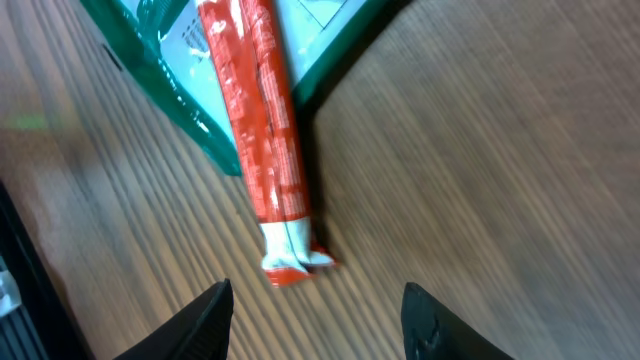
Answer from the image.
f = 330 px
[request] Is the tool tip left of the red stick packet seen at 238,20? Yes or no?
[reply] No
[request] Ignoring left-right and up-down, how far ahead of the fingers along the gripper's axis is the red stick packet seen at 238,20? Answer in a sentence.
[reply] Only counting the approach direction, the red stick packet seen at 238,20 is forward of the fingertip plane by 58 millimeters.
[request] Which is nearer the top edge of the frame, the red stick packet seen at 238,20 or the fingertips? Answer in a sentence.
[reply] The red stick packet seen at 238,20 is nearer the top of the frame than the fingertips.
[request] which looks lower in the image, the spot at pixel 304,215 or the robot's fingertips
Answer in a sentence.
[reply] The robot's fingertips are lower in the image.
